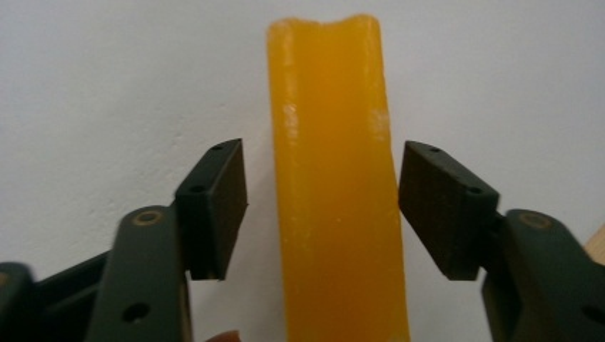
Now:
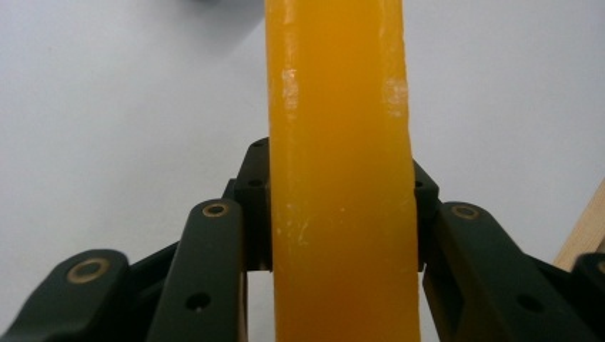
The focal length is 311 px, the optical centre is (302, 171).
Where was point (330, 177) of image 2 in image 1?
moved
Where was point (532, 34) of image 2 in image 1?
out of view
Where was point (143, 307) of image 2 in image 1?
on the gripper
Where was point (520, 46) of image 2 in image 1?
out of view
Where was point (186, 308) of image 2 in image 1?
on the gripper
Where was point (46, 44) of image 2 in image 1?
out of view
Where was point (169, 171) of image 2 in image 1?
[112, 31]
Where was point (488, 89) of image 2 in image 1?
out of view
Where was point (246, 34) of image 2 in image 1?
out of view
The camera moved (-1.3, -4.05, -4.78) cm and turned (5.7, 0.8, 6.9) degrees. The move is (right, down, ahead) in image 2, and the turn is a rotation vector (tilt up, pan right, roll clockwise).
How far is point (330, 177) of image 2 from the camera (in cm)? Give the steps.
Same point in image 1: it moved, so can't triangulate
Depth ≈ 7.3 cm
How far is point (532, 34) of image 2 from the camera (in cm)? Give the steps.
Same point in image 1: out of view, so can't triangulate
Depth ≈ 22.7 cm
